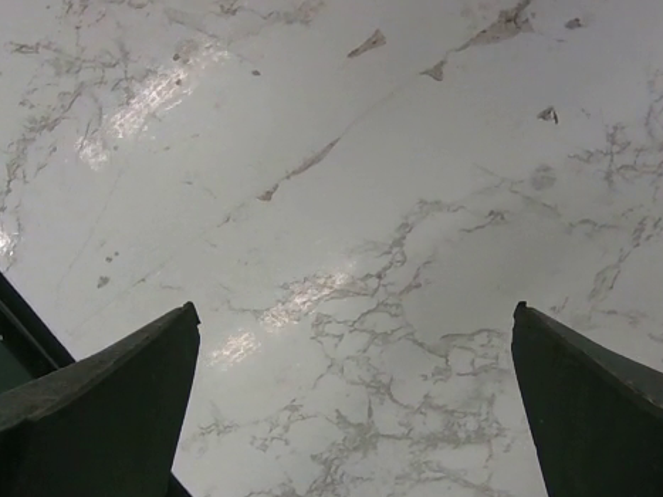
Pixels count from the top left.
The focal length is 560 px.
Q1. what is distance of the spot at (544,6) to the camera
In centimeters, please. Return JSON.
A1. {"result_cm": 26.1}

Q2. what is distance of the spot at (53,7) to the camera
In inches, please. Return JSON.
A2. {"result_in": 11.4}

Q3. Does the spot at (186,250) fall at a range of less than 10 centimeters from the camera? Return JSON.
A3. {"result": false}

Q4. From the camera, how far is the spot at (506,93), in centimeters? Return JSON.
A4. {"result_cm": 27.3}

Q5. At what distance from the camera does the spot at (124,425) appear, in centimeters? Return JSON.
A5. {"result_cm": 10.5}

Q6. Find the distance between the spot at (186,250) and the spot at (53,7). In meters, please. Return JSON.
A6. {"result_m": 0.142}

